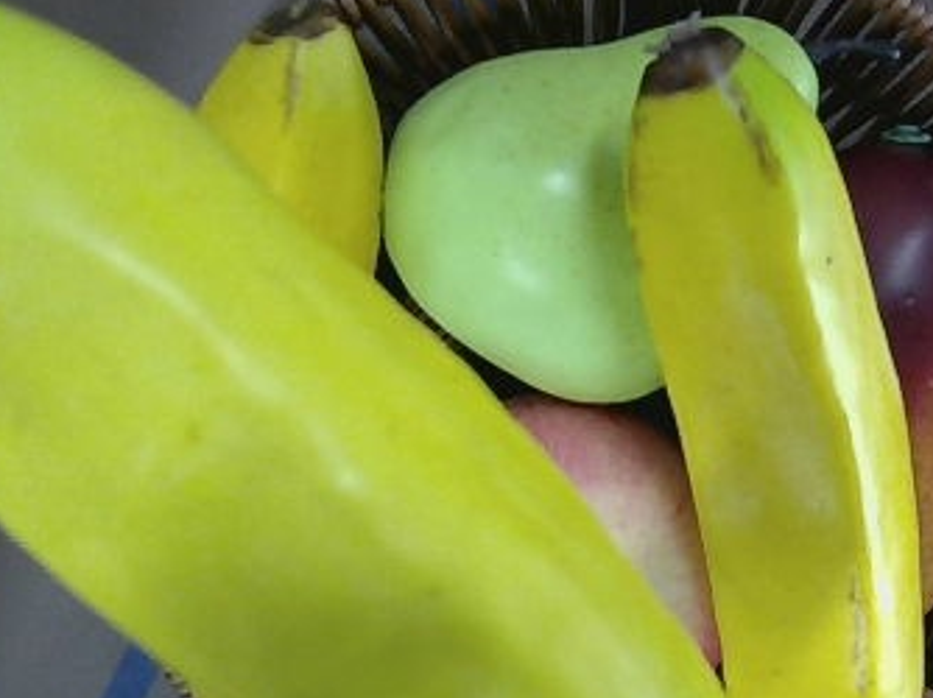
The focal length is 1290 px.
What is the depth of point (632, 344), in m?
0.25
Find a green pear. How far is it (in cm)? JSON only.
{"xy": [504, 185], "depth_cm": 23.4}
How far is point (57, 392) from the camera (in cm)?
10.5
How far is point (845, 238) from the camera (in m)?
0.22
